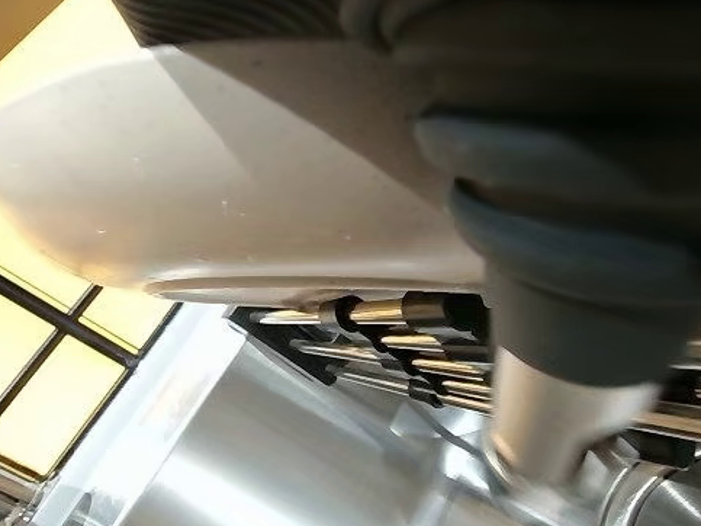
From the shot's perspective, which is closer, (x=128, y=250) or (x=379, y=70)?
(x=379, y=70)

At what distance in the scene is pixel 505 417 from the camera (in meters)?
0.103

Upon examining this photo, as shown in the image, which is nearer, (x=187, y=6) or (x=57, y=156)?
(x=187, y=6)

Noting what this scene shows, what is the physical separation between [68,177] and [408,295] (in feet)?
0.378

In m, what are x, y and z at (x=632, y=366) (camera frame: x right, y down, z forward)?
(0.046, 0.017, 0.075)

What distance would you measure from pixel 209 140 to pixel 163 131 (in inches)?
0.51

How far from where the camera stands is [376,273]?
0.387 ft

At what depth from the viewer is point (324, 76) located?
0.270 ft

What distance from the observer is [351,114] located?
8.5 cm

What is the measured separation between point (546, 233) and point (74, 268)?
17.6cm

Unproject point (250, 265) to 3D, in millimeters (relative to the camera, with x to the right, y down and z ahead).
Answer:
(-29, 1, 129)

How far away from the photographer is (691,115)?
5.2 centimetres

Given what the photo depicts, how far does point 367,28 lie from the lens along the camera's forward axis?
2.53 inches

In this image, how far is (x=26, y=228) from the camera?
0.164 m

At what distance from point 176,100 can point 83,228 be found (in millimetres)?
76

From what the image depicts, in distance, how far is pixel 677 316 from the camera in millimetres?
67

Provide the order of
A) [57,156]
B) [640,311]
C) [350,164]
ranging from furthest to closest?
[57,156] → [350,164] → [640,311]

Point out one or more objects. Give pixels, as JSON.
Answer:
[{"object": "steel sink", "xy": [285, 518]}]
